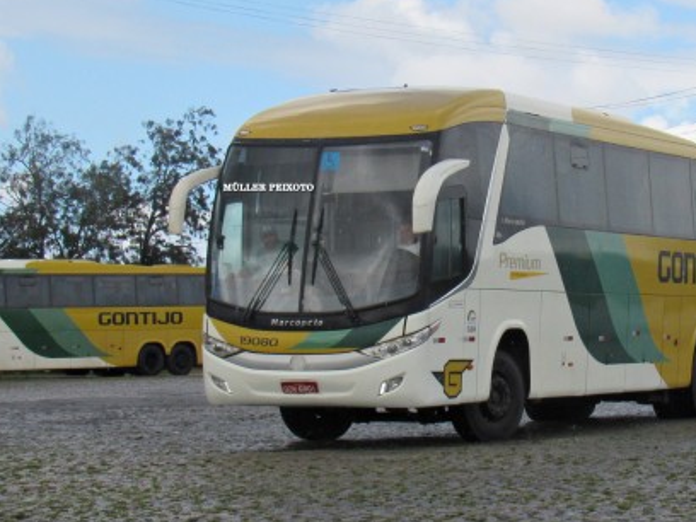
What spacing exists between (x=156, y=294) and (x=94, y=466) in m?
39.8

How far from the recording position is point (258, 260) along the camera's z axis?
18503mm

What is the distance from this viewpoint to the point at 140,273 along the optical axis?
181ft

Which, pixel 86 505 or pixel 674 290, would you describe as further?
pixel 674 290

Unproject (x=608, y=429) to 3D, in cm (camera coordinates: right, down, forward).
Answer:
(310, 200, 2214)

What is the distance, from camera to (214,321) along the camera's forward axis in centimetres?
1874

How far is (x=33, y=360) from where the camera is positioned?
52648 millimetres

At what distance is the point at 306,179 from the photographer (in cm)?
1851

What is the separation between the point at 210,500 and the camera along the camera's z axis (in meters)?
12.6

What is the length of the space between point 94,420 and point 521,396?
26.8 ft

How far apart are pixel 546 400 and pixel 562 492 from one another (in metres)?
9.64

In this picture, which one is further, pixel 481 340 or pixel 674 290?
pixel 674 290

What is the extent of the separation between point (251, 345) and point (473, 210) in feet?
8.54

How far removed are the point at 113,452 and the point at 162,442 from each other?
5.78 ft

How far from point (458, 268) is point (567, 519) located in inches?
288

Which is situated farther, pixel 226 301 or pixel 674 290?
pixel 674 290

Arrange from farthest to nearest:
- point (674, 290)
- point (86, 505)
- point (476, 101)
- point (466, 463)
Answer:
1. point (674, 290)
2. point (476, 101)
3. point (466, 463)
4. point (86, 505)

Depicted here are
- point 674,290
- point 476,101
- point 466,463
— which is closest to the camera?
point 466,463

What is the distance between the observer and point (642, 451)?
1737cm

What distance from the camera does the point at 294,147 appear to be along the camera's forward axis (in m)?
18.7

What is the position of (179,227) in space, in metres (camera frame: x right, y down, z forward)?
(-1.75, -0.35, 19.31)

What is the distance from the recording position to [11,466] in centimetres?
1618

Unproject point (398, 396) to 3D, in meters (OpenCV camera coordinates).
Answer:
(0.48, 1.30, 17.76)
